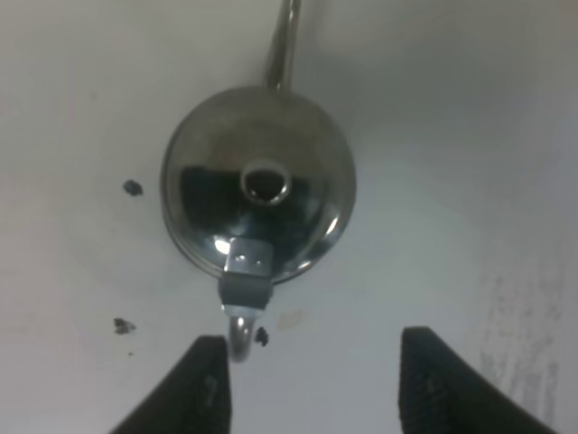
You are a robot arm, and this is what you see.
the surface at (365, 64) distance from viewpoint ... 0.308 m
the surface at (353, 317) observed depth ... 0.295 m
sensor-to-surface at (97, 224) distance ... 0.286 m
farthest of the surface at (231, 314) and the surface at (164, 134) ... the surface at (164, 134)
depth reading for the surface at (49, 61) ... 0.291 m
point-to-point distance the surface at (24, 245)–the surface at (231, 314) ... 0.145 m
